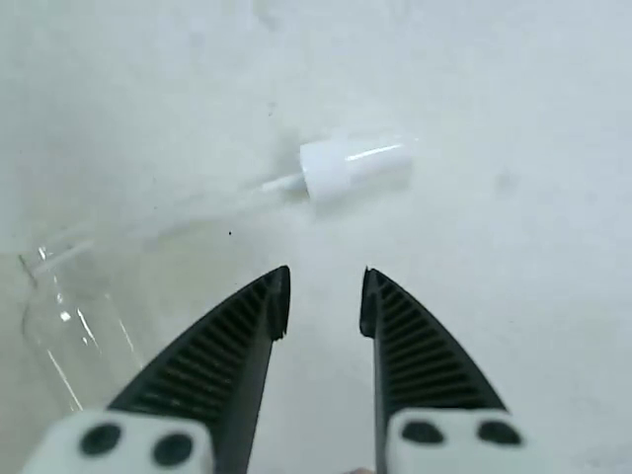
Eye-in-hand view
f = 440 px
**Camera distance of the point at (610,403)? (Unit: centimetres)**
19.9 cm

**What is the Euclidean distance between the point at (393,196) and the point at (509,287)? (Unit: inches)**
2.5 in

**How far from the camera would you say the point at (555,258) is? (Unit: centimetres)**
18.4 cm

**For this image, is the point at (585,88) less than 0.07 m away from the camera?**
no

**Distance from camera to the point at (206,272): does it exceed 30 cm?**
no

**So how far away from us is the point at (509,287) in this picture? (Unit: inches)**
7.4 in

